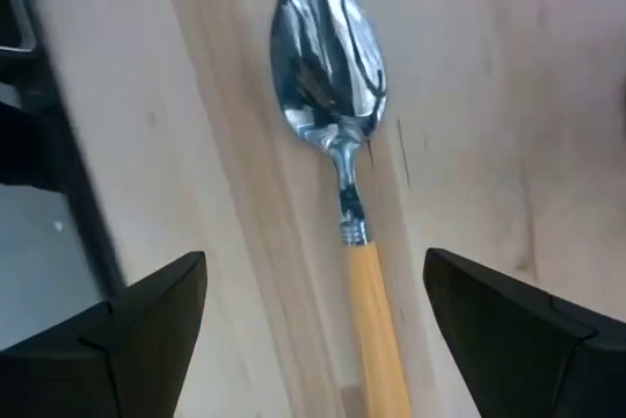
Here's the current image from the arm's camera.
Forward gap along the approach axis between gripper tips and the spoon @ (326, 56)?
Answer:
Close to 1.8 in.
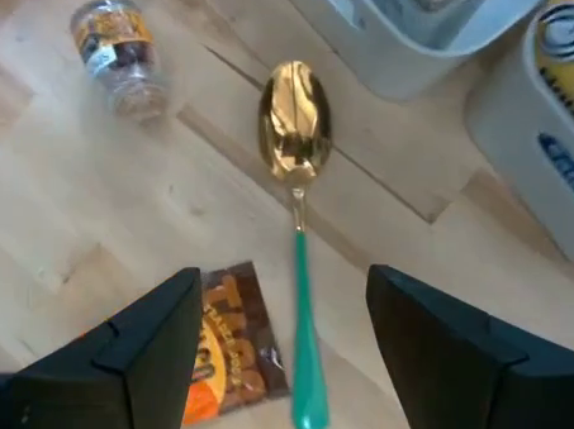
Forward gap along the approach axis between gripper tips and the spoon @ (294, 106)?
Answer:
Close to 4.7 in.
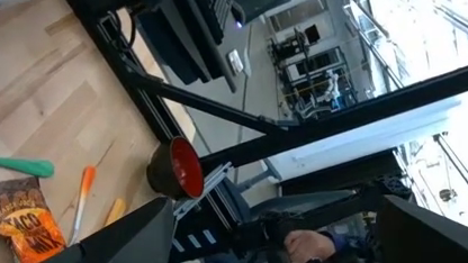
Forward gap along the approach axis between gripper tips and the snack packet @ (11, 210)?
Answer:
Close to 8.7 in.
